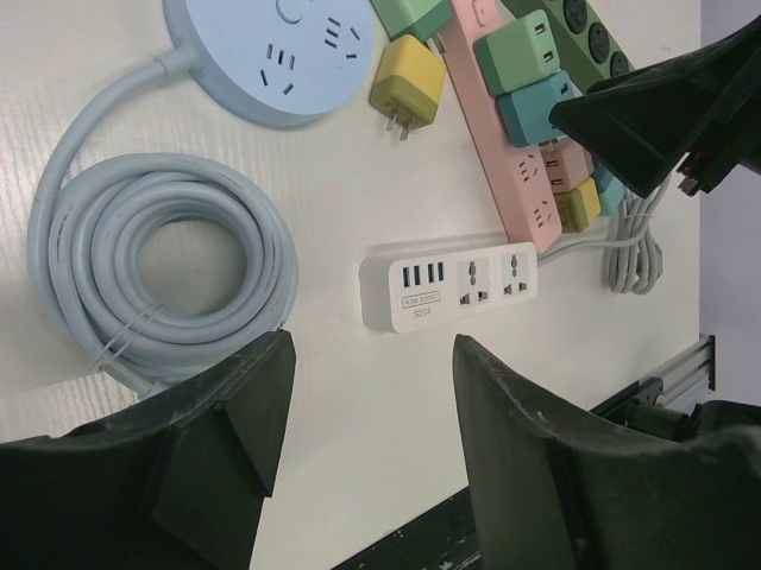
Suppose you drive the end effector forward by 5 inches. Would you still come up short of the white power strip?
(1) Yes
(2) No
(2)
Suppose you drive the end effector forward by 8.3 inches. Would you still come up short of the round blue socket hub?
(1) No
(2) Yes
(1)
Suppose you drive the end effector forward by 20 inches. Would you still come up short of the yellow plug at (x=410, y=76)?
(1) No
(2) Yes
(1)
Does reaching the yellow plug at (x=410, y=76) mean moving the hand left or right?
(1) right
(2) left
(1)
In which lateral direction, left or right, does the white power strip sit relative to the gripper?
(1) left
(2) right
(2)
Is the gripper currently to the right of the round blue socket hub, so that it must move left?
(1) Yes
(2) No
(1)
